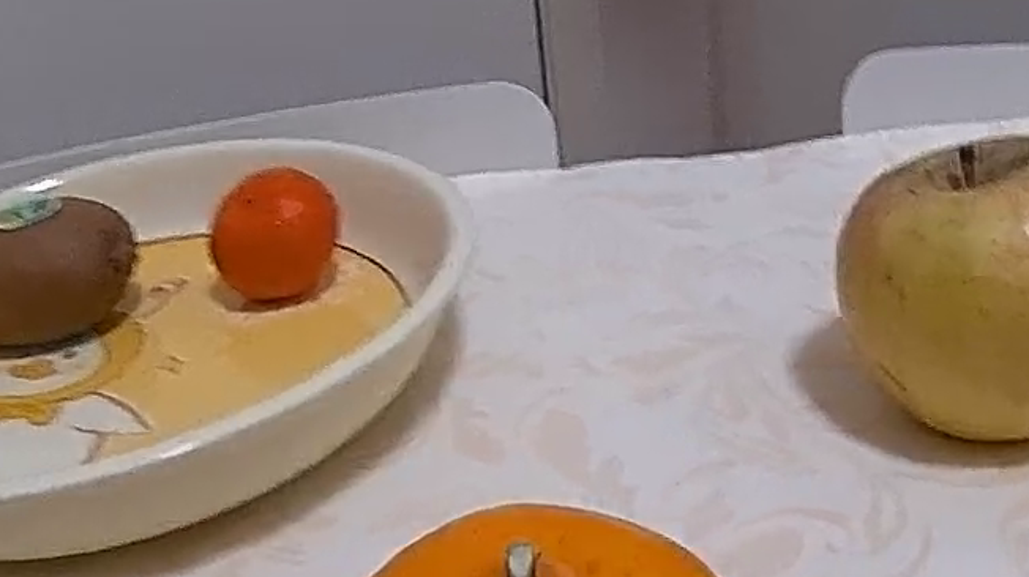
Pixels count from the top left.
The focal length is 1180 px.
> Horizontally speaking, is the small tangerine at (276, 235) between the kiwi and the right edge of the image?
yes
> Does a tool sliding straight from the kiwi to the small tangerine at (276, 235) move toward the image's left edge?
no
